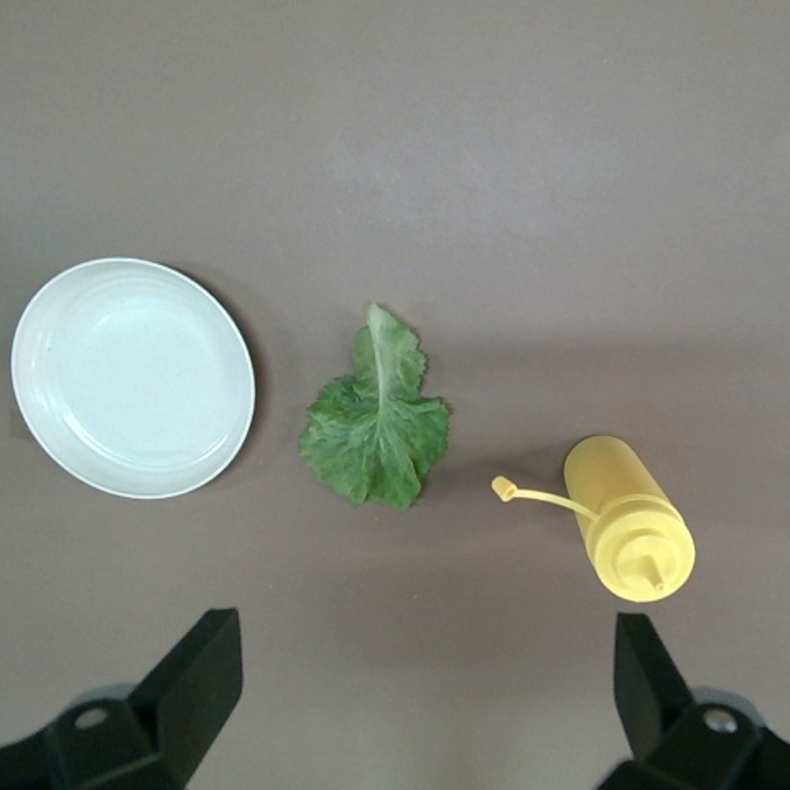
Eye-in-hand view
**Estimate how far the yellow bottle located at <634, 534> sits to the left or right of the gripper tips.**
Right 4.2 in.

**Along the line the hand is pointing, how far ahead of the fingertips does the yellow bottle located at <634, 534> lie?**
8.3 in.

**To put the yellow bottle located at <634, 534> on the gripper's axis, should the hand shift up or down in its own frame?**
Down.

